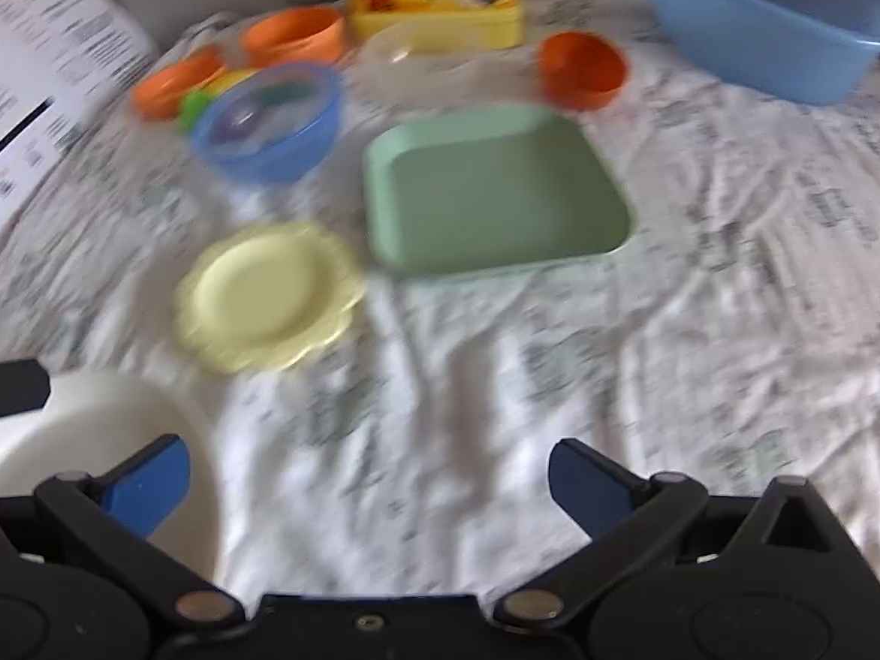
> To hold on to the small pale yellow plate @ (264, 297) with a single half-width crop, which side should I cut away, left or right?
right
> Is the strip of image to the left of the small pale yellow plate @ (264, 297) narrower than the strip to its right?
yes
